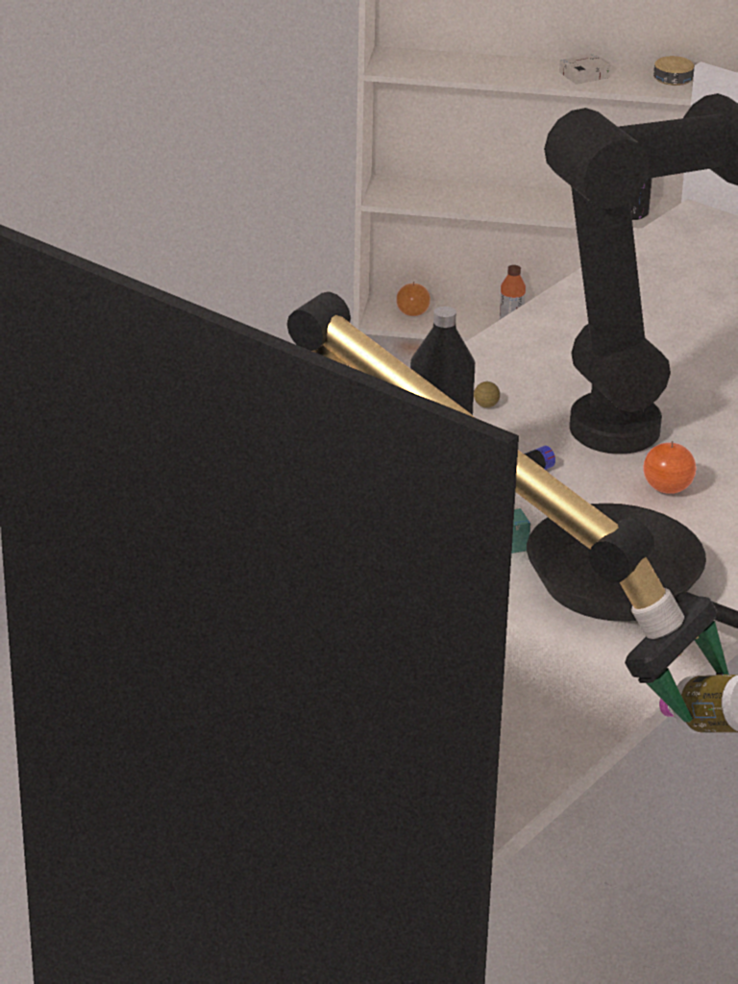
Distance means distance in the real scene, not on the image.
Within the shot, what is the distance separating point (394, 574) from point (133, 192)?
12.001 ft

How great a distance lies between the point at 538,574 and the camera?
128.72 inches

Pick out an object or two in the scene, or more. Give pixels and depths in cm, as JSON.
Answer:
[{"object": "ball", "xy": [486, 394], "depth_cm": 368.1}]

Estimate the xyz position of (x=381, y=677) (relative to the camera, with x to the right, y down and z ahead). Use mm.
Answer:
(15, 210, 2791)

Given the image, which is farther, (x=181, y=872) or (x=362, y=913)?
(x=181, y=872)

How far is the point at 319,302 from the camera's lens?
304.6 cm

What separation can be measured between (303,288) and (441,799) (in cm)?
310.6

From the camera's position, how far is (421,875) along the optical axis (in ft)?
9.51

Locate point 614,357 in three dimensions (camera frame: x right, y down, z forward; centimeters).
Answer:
(35.0, -19.1, 353.3)

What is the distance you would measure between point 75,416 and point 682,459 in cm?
95.9

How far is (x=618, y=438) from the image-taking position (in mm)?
3586

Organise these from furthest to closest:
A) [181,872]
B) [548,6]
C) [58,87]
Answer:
[58,87] > [548,6] > [181,872]

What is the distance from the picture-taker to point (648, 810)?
4244mm

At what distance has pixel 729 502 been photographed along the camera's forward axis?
3503 mm

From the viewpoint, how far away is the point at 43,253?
2844 mm

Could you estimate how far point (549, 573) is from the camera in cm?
333.8

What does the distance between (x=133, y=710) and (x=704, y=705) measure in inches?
28.34
